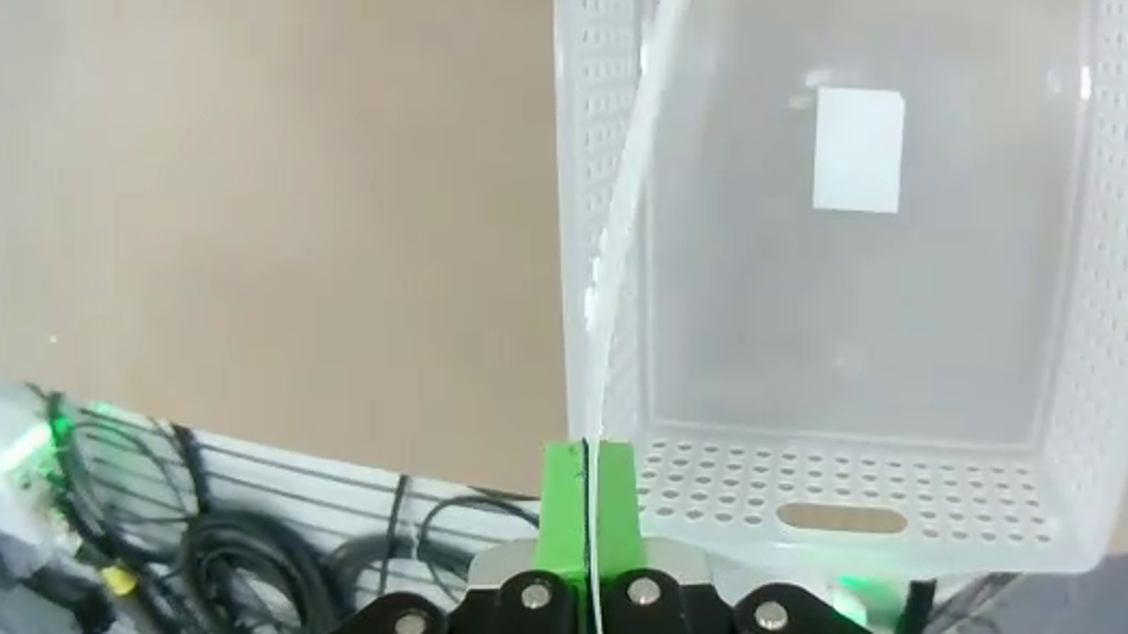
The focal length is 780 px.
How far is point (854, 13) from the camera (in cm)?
29.0
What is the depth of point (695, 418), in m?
0.361
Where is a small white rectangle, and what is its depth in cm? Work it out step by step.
Pixel: (858, 162)
Edges: (855, 209), (861, 91)
Apparent size = √((861 - 855)² + (209 - 91)²) = 118 px
Actual size ≈ 4.9 cm
Depth = focal length × actual size / apparent size = 780 × 4.9 / 118 = 32.4 cm
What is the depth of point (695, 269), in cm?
33.7
